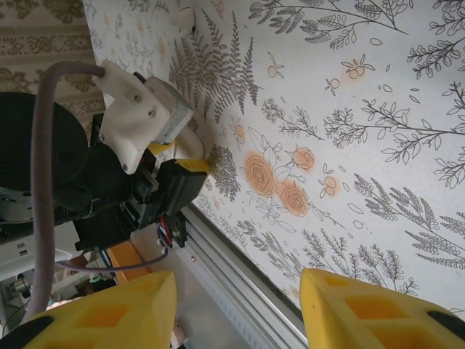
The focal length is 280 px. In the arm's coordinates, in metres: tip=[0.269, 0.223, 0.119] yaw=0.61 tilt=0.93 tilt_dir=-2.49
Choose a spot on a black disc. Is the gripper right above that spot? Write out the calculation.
Black disc: pixel (17, 105)
Going straight down, the gripper lands at: (400, 181)
Gap right in the picture ≈ -0.159 m
Gap up in the picture ≈ 0.037 m
Picture right, in the arm's axes = (cos(yaw), sin(yaw)) = (cos(0.61), sin(0.61)) = (0.820, 0.573)
Picture up, in the arm's axes = (-sin(yaw), cos(yaw)) = (-0.573, 0.820)
Move = gap right · picture right + gap up · picture up = -0.159 · (0.820, 0.573) + 0.037 · (-0.573, 0.820) = (-0.152, -0.061) m
Goal = tip + move = (0.269, 0.223) + (-0.152, -0.061) = (0.117, 0.162) m
Length of the move = √((-0.152)² + (-0.061)²) = 0.164 m
Lined up (within 0.02 m)? 0.164 ≥ 0.02, so no
